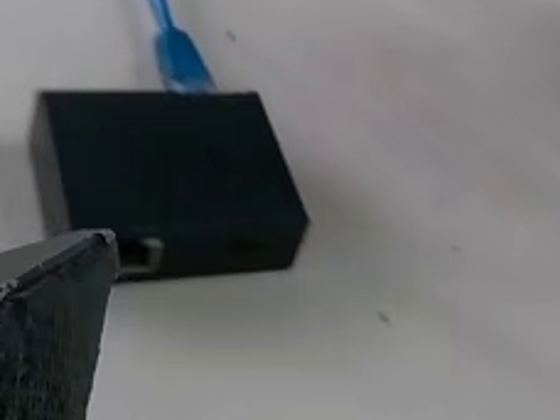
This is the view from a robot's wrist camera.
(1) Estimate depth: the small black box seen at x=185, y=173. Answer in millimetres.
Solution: 208 mm
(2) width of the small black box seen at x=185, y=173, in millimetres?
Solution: 55 mm
